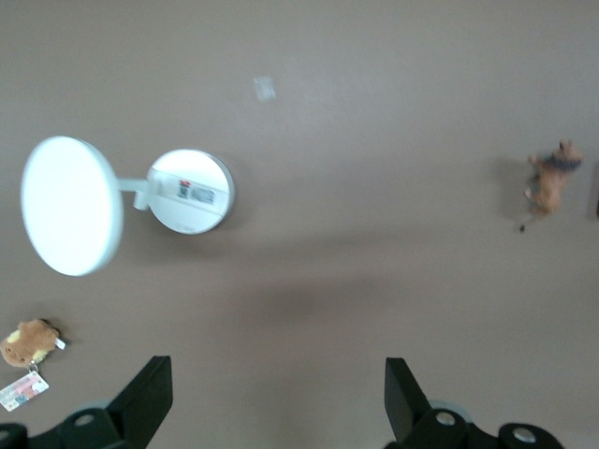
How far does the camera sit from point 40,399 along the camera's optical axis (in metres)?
0.606

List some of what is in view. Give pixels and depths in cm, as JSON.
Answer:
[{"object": "teddy toy", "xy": [29, 342], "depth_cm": 55.2}, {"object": "stand", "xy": [191, 189], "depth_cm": 50.7}]

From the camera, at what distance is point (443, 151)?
520mm

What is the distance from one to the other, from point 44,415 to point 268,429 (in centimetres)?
38.1

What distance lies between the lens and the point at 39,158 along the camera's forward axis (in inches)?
12.02

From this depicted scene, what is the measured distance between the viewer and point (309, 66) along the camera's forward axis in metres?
0.501

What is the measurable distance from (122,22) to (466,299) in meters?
0.642

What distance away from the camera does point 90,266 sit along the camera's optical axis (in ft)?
0.964

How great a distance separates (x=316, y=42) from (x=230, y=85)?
0.436 ft

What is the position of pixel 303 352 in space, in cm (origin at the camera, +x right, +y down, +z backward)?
(0.2, 19.8, -58.1)

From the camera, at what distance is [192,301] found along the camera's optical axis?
22.37 inches

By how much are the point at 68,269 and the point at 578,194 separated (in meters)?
0.650

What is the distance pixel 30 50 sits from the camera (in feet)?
1.652

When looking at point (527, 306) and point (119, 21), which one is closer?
point (119, 21)

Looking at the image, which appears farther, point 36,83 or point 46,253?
point 36,83

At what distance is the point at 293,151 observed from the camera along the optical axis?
0.523 m

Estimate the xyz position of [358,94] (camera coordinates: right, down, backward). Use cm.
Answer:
(7.9, -18.7, -50.7)

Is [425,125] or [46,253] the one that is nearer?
[46,253]
